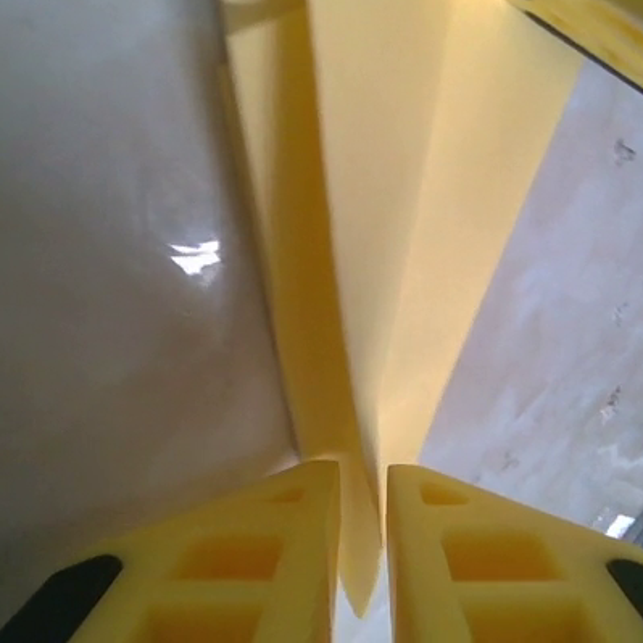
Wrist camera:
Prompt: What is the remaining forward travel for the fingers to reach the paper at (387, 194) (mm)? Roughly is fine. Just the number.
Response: 10

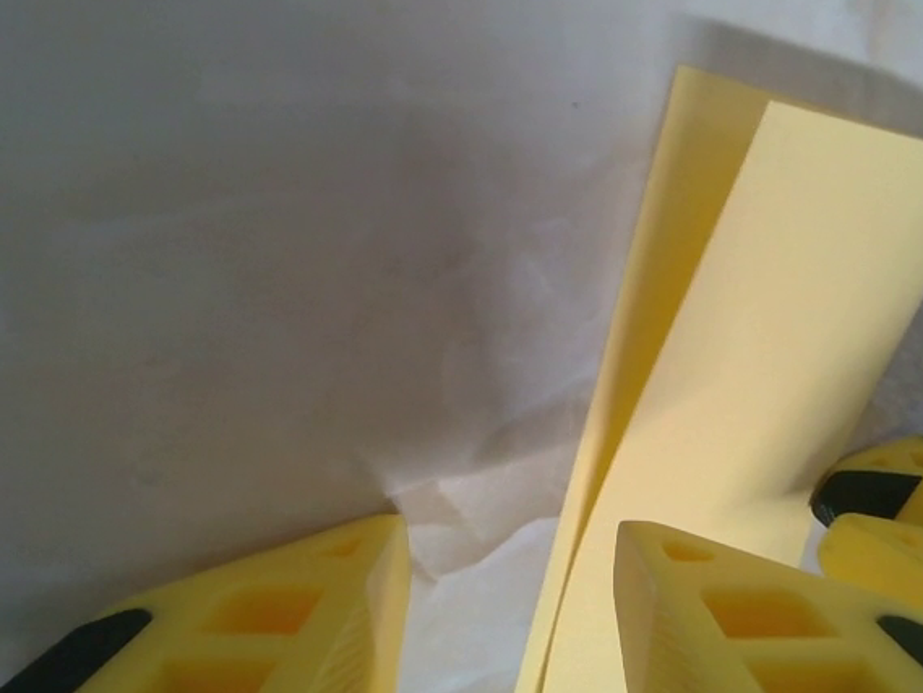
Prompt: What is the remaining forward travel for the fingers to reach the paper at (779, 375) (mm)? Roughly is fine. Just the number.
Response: 50

